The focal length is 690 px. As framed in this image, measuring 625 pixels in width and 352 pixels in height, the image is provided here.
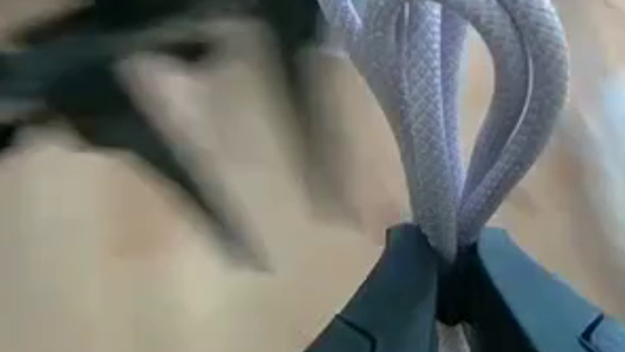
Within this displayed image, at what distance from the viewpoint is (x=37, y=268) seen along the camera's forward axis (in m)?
0.38

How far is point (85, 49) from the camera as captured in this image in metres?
0.20

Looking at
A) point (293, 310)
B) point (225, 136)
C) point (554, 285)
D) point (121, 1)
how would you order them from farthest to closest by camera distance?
point (225, 136), point (293, 310), point (121, 1), point (554, 285)

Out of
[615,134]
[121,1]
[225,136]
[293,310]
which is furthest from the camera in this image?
[225,136]

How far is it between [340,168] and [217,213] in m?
0.20

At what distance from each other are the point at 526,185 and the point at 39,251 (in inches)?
10.36

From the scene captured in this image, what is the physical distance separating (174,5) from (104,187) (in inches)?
8.73

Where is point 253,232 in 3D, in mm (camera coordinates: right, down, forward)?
(-30, 29, 372)

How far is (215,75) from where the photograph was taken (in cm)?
47.7

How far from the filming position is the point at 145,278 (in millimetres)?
362

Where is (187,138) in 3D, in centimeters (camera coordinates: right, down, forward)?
(-7.5, -2.3, 43.5)

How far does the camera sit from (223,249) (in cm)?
36.7

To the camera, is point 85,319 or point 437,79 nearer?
point 437,79

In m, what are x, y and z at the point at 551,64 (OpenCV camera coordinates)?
(0.031, -0.014, 0.086)

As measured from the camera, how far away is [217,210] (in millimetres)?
206

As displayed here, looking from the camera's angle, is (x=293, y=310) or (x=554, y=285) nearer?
(x=554, y=285)

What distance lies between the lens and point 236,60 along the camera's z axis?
486 millimetres

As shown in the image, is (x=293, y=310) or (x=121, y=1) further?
(x=293, y=310)

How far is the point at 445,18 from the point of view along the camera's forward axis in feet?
0.30

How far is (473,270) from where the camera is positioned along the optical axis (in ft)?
0.30

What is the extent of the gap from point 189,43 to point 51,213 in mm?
220

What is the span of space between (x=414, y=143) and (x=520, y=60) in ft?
0.06

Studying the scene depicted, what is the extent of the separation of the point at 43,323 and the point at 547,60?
12.67 inches
